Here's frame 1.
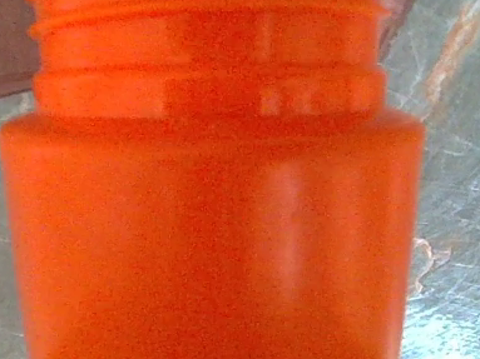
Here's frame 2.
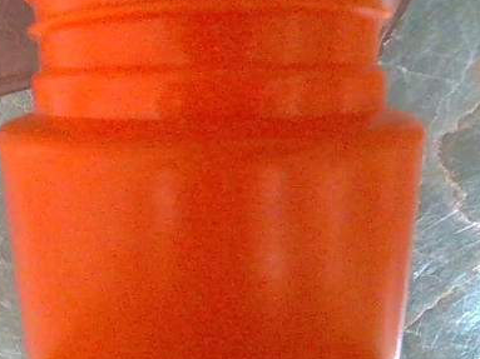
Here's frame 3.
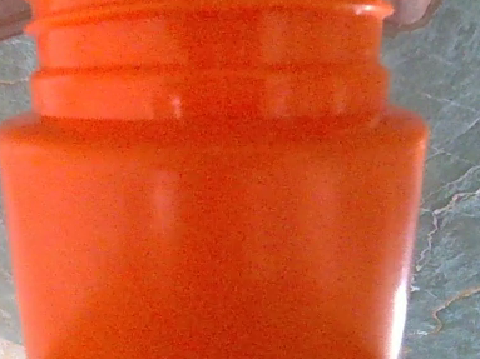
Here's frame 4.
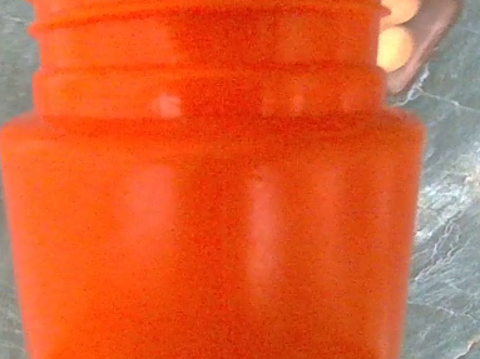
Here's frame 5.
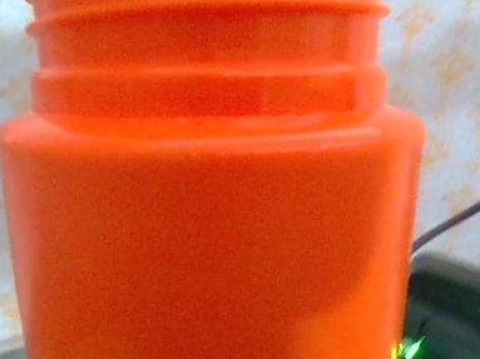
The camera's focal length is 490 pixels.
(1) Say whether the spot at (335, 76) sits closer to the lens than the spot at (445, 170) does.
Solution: yes
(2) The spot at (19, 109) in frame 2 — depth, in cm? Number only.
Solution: 14.0
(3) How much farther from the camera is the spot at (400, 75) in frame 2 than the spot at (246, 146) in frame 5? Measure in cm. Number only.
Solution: 7.0
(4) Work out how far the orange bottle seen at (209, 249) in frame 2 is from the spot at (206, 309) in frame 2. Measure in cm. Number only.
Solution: 0.7
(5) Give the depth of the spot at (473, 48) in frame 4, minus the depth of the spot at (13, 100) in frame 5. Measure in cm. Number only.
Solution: -38.1
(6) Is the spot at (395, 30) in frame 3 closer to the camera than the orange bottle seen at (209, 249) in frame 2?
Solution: no
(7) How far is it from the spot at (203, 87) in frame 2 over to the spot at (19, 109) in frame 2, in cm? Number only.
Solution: 10.9
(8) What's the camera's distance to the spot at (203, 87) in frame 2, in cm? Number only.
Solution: 5.0
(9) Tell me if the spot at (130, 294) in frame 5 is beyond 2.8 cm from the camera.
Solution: yes
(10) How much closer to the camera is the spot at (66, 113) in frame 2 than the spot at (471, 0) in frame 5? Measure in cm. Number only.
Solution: 64.4
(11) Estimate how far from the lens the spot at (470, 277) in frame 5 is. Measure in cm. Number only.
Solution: 24.7
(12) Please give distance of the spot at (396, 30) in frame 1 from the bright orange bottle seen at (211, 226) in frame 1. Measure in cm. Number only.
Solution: 8.1
